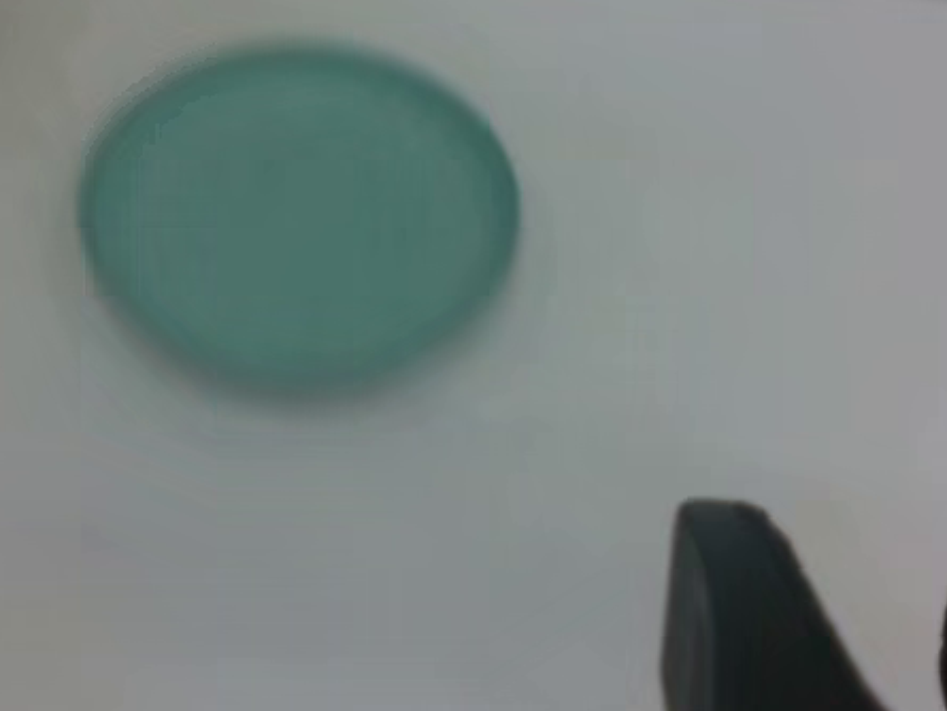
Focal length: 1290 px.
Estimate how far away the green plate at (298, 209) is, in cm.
59.7
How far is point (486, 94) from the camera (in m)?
0.678
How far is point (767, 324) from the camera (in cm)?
58.8
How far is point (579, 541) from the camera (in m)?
0.517
